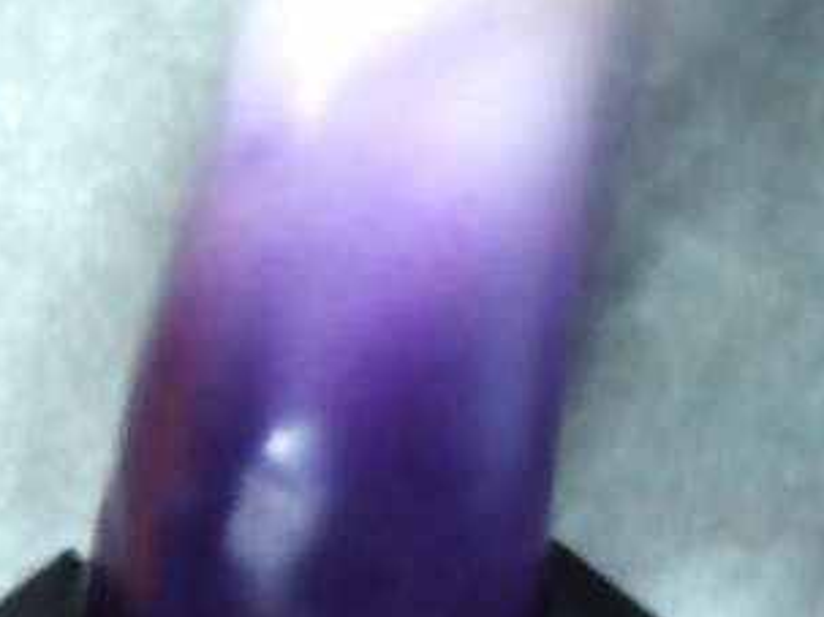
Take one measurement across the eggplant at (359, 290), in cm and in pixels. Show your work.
Physical size ≈ 3.4 cm
Endpoints: (172, 265), (574, 319)
Size in pixels = √((574 − 172)² + (319 − 265)²) = 406 px
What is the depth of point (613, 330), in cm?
12.5
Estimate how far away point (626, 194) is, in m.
0.122
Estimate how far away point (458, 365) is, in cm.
9.5
